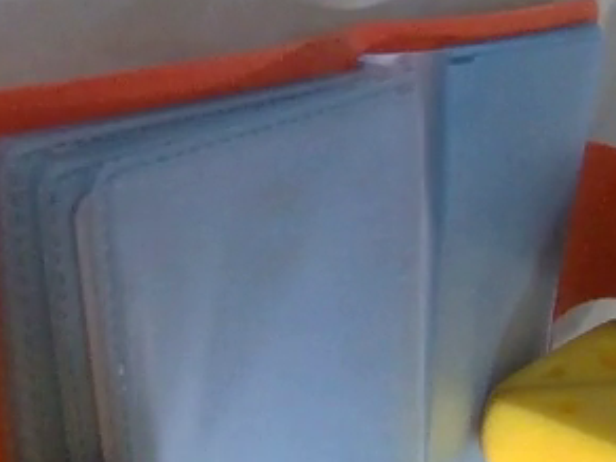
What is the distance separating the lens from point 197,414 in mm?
102

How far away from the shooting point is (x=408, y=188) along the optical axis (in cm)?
12.9

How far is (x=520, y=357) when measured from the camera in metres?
0.18

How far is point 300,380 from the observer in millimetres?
118

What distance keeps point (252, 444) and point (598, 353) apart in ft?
0.32

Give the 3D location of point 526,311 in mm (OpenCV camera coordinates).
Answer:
(43, 16, 178)

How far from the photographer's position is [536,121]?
6.25 inches

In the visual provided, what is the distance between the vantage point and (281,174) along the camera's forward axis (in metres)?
0.11

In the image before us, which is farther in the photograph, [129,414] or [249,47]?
[249,47]

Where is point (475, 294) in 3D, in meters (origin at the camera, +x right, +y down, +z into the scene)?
(0.030, 0.011, 0.158)

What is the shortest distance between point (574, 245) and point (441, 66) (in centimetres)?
7.6

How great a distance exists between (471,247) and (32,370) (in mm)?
88

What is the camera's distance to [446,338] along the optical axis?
15.3 cm

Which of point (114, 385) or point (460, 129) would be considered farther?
point (460, 129)

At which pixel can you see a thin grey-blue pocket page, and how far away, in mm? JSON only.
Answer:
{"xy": [256, 334], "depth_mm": 108}

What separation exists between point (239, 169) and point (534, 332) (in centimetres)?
10.5

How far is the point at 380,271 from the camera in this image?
12.8 centimetres

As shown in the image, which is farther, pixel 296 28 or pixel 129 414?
pixel 296 28

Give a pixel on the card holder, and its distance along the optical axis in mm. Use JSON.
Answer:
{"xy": [235, 271], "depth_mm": 102}
